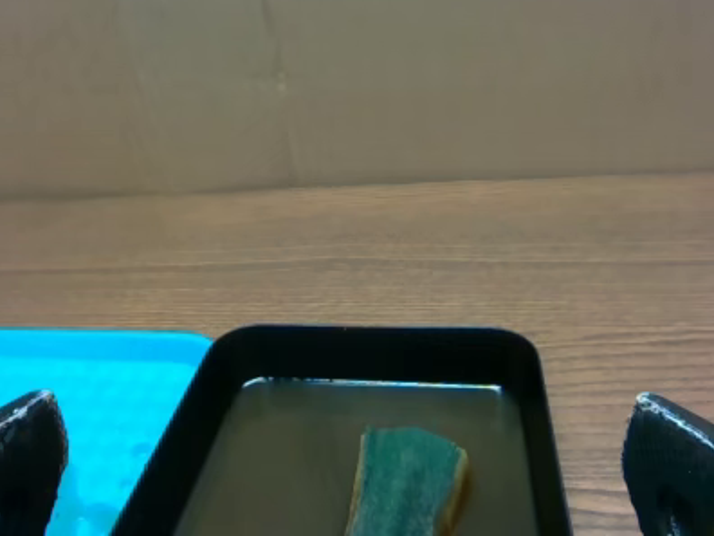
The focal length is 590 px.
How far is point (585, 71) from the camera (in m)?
0.56
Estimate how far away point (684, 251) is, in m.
0.46
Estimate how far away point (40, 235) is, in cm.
61.7
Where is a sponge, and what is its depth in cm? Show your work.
Location: (411, 464)
Opposite edges: (356, 481), (464, 481)
Size in pixels = 464 - 356 = 108 px
Actual size ≈ 5.0 cm
Depth = focal length * actual size / size in pixels = 590 * 5.0 / 108 = 27.3 cm
